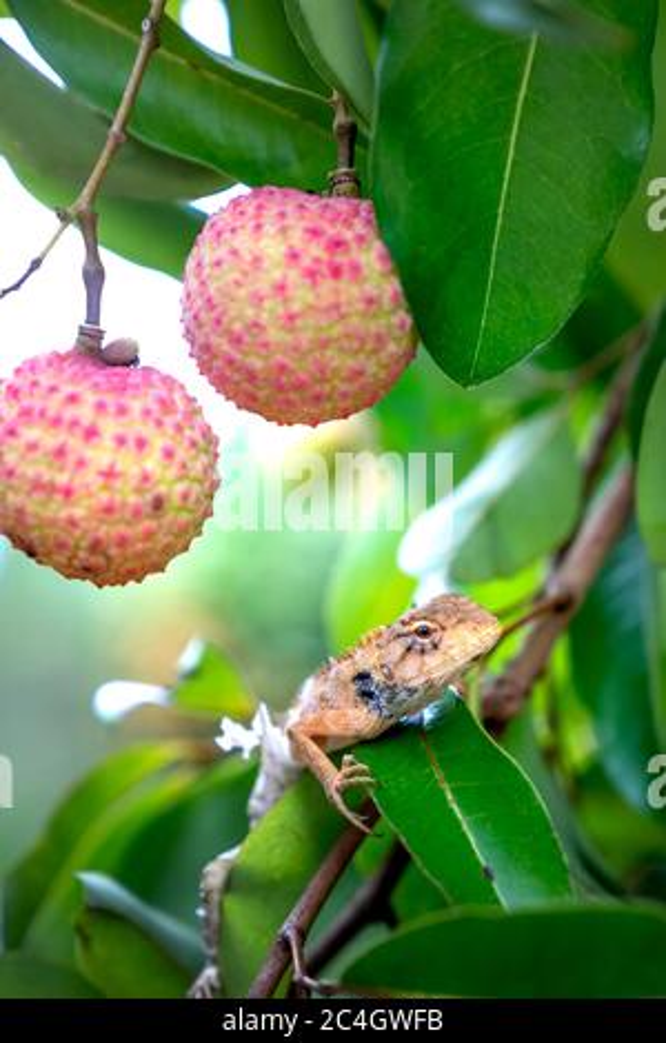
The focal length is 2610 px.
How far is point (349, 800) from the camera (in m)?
0.367
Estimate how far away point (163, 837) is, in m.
0.484
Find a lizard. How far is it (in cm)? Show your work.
Location: (351, 720)
Endpoints: (192, 990), (462, 600)
Size in pixels = √((462 − 192)² + (990 − 600)²) = 474 px
Physical size ≈ 6.9 cm
Distance = focal length × physical size / size in pixels = 2610 × 6.9 / 474 = 38.0 cm
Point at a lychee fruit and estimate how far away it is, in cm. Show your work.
Location: (296, 307)
Endpoints: (229, 203), (360, 409)
Size in pixels = √((360 − 229)² + (409 − 203)²) = 244 px
Physical size ≈ 3.1 cm
Distance = focal length × physical size / size in pixels = 2610 × 3.1 / 244 = 33.2 cm
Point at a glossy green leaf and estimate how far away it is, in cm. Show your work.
Location: (271, 879)
Endpoints: (225, 993), (316, 782)
Size in pixels = √((316 − 225)² + (993 − 782)²) = 230 px
Physical size ≈ 3.3 cm
Distance = focal length × physical size / size in pixels = 2610 × 3.3 / 230 = 37.4 cm
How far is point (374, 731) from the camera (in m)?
0.374
